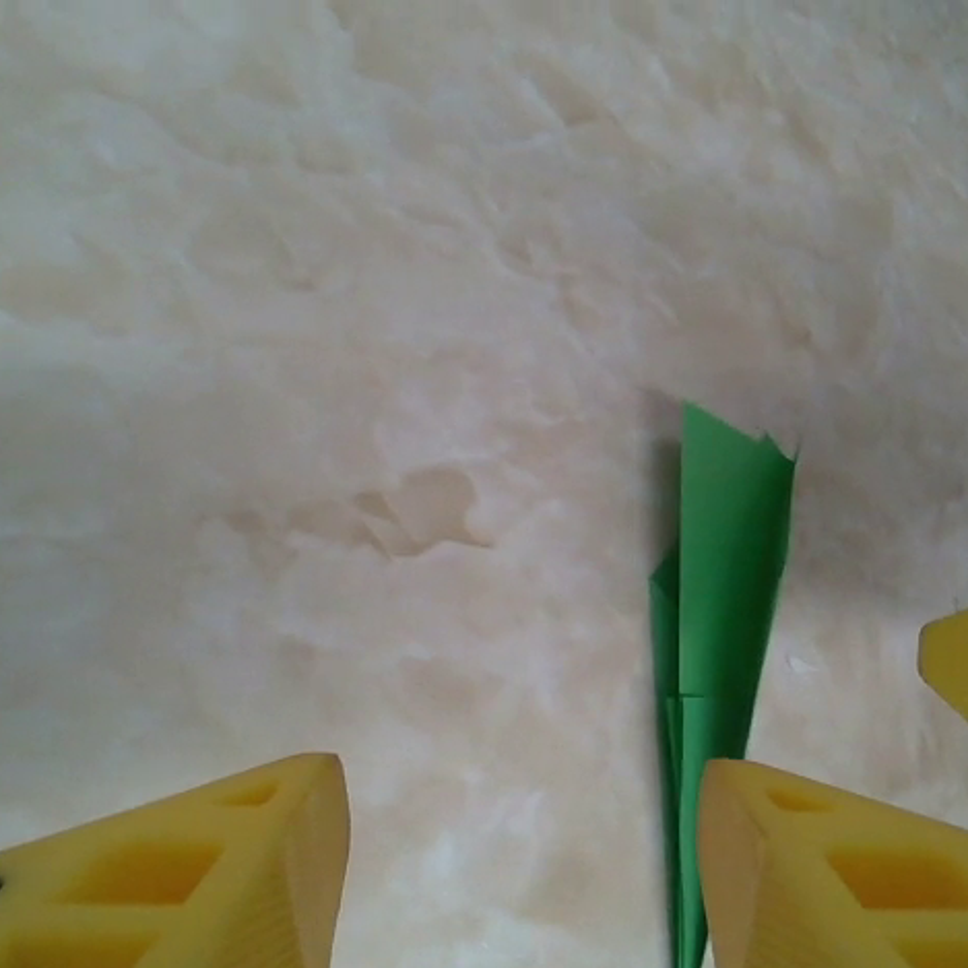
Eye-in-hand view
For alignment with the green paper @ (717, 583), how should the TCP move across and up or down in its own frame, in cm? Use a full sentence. In the end effector's frame, pointing the fingers straight at the green paper @ (717, 583) calls for a shift of 6.8 cm right and 7.7 cm down.
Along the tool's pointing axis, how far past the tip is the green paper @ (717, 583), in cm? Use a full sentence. The approach-axis offset between the TCP and the green paper @ (717, 583) is 17.3 cm.
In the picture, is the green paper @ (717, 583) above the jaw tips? Yes.
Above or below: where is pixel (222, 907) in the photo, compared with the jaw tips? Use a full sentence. Pixel (222, 907) appears below the jaw tips in the photo.
